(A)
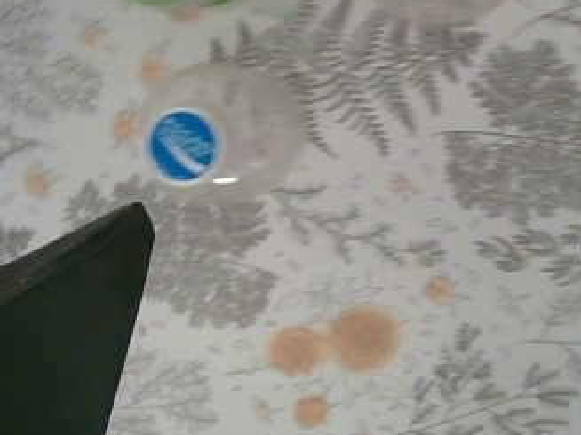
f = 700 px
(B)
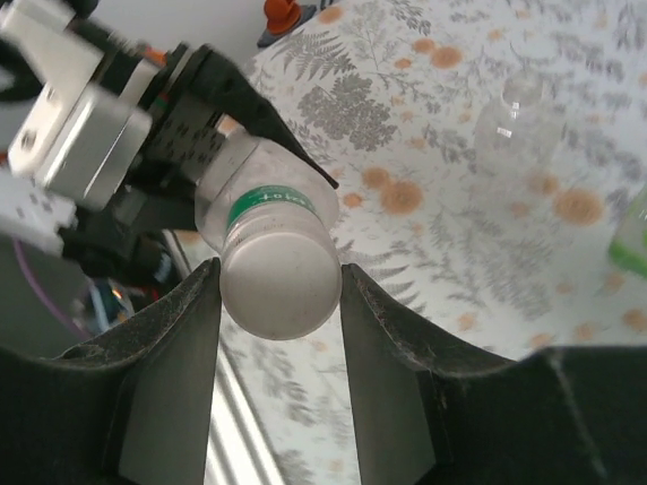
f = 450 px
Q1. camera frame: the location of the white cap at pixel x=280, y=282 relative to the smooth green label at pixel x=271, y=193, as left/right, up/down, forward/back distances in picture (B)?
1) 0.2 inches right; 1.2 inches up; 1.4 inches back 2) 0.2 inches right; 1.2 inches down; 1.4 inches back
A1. 2

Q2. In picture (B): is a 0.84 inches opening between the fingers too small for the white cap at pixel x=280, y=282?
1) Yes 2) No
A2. 1

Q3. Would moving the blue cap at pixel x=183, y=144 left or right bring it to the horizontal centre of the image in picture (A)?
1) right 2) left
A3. 1

